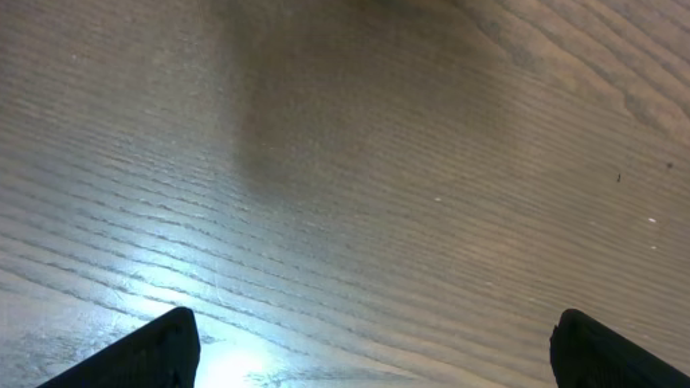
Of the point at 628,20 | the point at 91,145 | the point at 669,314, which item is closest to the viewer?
the point at 91,145

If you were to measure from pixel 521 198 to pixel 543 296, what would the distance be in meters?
0.061

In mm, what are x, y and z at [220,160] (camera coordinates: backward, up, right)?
(-207, 16, -58)

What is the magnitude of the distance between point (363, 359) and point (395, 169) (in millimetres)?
102

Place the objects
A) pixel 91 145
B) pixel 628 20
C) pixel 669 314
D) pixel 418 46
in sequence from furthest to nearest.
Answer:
1. pixel 669 314
2. pixel 628 20
3. pixel 418 46
4. pixel 91 145

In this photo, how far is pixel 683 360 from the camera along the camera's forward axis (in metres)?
0.279

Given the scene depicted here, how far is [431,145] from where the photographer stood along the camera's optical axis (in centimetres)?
22.6

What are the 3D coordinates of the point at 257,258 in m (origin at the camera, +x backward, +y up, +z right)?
(-0.217, -0.031, -0.042)

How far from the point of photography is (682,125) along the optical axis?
255mm

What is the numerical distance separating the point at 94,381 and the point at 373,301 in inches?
6.89

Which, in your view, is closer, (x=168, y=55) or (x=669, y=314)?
(x=168, y=55)

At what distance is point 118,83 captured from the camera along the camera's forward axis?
0.195 metres

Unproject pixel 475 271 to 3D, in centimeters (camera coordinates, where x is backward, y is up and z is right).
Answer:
(-24.0, -4.3, 7.3)

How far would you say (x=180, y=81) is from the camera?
19.9cm

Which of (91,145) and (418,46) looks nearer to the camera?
(91,145)

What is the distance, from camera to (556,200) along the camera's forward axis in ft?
0.802

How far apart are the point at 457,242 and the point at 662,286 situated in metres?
0.150

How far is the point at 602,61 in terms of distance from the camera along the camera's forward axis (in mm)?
239

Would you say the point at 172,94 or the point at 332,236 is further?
the point at 332,236

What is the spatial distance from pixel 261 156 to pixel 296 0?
0.075 metres

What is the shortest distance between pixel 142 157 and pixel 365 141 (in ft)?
0.339

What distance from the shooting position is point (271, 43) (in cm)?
20.5

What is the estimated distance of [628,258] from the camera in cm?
25.9
